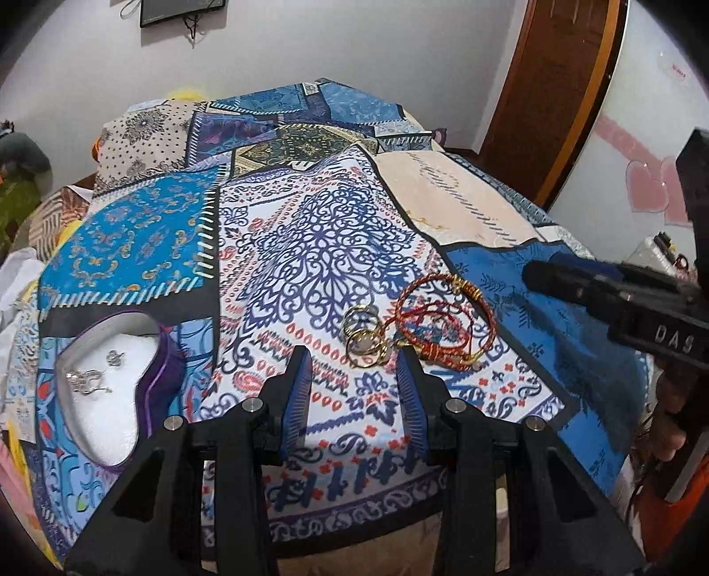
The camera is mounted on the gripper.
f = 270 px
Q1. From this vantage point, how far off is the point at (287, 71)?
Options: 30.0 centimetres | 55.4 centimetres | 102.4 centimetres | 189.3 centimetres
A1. 102.4 centimetres

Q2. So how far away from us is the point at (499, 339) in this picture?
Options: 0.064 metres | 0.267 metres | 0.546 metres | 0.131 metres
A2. 0.131 metres

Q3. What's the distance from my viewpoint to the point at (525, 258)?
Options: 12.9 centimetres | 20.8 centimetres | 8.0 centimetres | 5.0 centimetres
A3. 20.8 centimetres

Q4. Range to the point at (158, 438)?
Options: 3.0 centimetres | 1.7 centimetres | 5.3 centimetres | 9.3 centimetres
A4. 5.3 centimetres

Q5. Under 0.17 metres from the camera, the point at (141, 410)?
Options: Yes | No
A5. Yes

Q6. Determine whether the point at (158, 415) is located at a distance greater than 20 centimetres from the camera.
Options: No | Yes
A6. No

